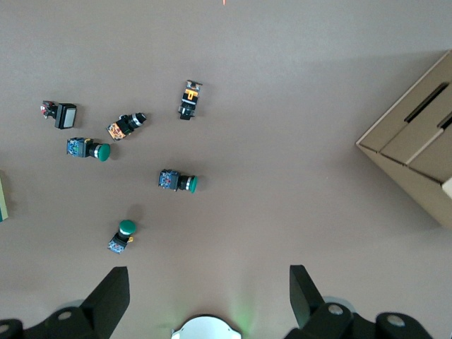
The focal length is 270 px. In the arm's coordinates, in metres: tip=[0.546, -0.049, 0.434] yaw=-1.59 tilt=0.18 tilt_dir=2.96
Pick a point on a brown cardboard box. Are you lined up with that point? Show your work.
Brown cardboard box: at (408, 143)
Spot straight below the gripper: (226, 138)
Offset right in the image ≈ 0.302 m
Offset up in the image ≈ 0.016 m
Image right, in the arm's axes = (cos(yaw), sin(yaw)) = (cos(-1.59), sin(-1.59)) = (-0.019, -1.000)
Image up, in the arm's axes = (-sin(yaw), cos(yaw)) = (1.000, -0.019)
Move = offset right · image right + offset up · image up = 0.302 · (-0.019, -1.000) + 0.016 · (1.000, -0.019) = (0.010, -0.302) m
Goal = tip + move = (0.546, -0.049) + (0.010, -0.302) = (0.556, -0.351) m
Length of the move = √(0.010² + (-0.302)²) = 0.302 m
Lined up (within 0.02 m)? 0.302 ≥ 0.02, so no
